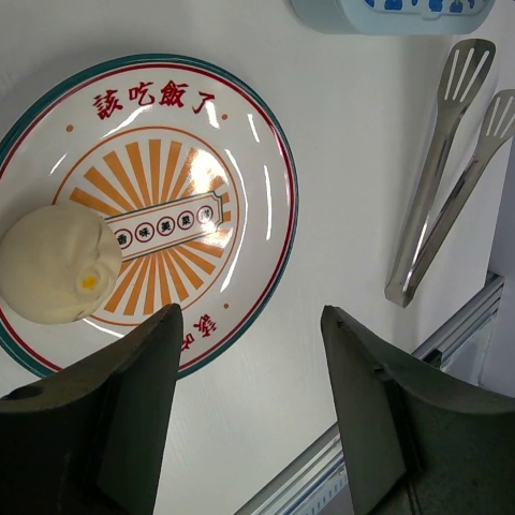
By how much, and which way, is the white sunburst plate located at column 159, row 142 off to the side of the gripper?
I need to move sideways to line up with the white sunburst plate located at column 159, row 142, and the move is 5.6 centimeters to the left.
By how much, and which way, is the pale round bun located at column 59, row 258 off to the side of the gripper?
I need to move sideways to line up with the pale round bun located at column 59, row 258, and the move is 8.8 centimeters to the left.
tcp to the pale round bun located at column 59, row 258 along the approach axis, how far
The forward distance from the fingertips along the approach axis to the pale round bun located at column 59, row 258 is 3.9 centimeters.
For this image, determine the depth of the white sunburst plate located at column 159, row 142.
The distance from the camera to the white sunburst plate located at column 159, row 142 is 23.4 centimeters.
